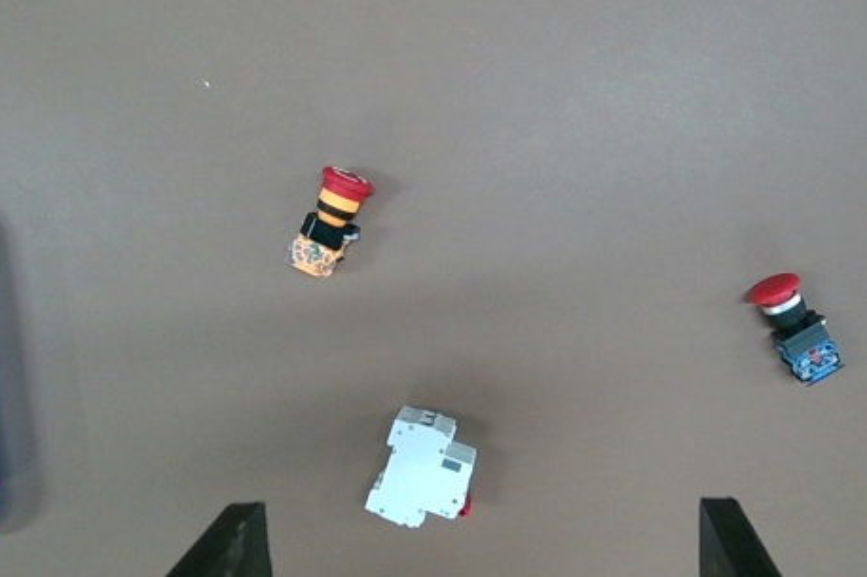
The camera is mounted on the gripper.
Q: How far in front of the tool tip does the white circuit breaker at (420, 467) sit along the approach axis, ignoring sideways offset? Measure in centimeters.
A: I'd say 35.8 centimeters.
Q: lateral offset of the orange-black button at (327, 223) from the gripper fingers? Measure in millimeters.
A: For the orange-black button at (327, 223): 133 millimeters to the left.
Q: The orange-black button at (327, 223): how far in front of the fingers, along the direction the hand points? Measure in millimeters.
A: 373 millimeters or so.
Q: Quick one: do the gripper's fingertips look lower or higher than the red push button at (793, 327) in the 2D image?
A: The gripper's fingertips are lower in the 2D image.
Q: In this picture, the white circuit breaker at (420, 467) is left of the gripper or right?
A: Pretty sure it's left.
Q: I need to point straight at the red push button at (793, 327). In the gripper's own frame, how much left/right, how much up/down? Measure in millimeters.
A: The sideways and vertical offset from the gripper's axis to the red push button at (793, 327) is 207 millimeters to the right and 43 millimeters down.
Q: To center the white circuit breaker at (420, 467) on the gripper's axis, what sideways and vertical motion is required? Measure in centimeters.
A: The alignment correction needed for the white circuit breaker at (420, 467) in the tool frame is 6.7 centimeters to the left and 14.4 centimeters down.
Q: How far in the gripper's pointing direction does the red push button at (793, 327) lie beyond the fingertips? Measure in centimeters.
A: 36.9 centimeters from the fingertips.
